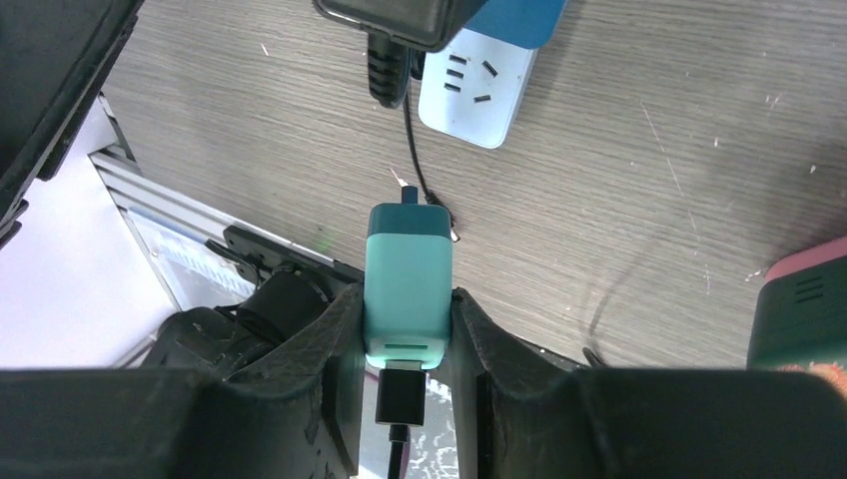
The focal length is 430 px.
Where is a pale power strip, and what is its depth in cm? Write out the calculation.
Pixel: (477, 72)
Endpoints: (423, 72), (521, 102)
Size in pixels = sqrt((521 - 423)^2 + (102 - 72)^2) = 102 px
True size: about 4.5 cm
Depth = focal length * true size / size in pixels = 430 * 4.5 / 102 = 19.0 cm
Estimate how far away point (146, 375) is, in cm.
3.5
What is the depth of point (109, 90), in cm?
38.6
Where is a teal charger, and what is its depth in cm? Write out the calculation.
Pixel: (410, 244)
Endpoints: (365, 276), (452, 278)
Size in pixels = sqrt((452 - 365)^2 + (278 - 276)^2) = 87 px
True size: about 2.6 cm
Depth = focal length * true size / size in pixels = 430 * 2.6 / 87 = 12.9 cm
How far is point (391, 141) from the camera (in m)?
0.26
